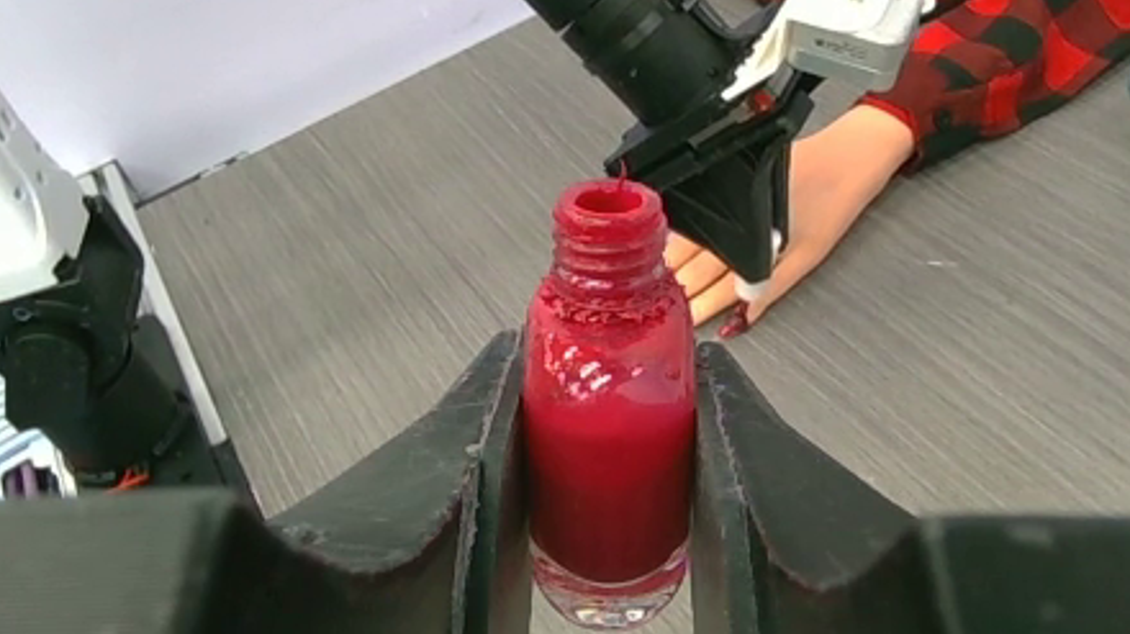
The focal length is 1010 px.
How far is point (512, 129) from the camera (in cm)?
72.3
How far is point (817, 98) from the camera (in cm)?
69.0
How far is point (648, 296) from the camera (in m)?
0.110
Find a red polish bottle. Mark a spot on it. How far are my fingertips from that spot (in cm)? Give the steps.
Where the fingertips would meet: pixel (616, 364), depth ≈ 14.9 cm
Red polish bottle: pixel (612, 332), depth ≈ 10.9 cm
Forward = object depth - fingertip depth = 10.9 - 14.9 = -4.0 cm
Right of the fingertips ≈ 0.0 cm
Down from the fingertips ≈ -0.8 cm
Total distance = √(forward² + right² + down²) = √((-4.0)² + 0.0² + (-0.8)²) = 4.1 cm
